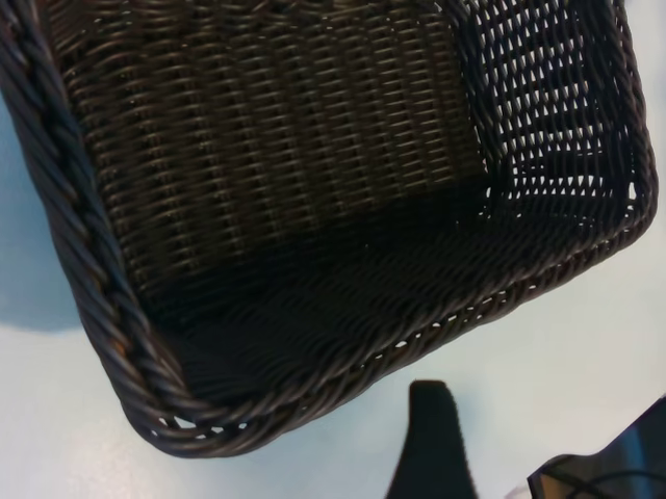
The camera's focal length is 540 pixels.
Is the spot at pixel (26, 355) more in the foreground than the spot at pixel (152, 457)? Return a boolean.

true

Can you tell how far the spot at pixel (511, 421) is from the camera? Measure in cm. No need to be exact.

37 centimetres

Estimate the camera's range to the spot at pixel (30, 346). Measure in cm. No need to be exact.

20 centimetres

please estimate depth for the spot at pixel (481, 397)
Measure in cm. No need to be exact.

35 centimetres

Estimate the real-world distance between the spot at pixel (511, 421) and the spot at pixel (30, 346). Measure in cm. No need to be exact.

29 centimetres

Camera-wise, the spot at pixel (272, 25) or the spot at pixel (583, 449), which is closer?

the spot at pixel (272, 25)

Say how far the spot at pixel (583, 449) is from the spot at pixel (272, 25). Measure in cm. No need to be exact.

38 centimetres

